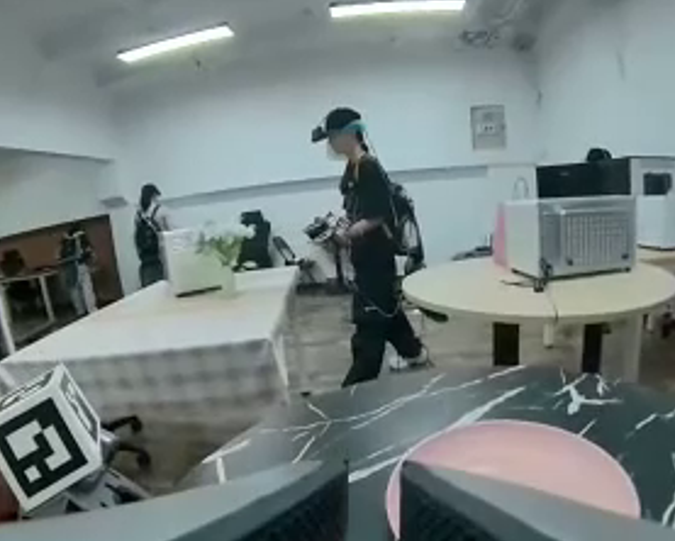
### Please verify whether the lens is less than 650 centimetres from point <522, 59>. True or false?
True

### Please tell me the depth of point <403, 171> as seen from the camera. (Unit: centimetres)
447.8

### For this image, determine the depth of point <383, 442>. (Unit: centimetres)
47.4

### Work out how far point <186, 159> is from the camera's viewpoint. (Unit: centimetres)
469.0

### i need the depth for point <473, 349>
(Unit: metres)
2.417

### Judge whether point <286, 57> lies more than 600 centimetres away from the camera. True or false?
False

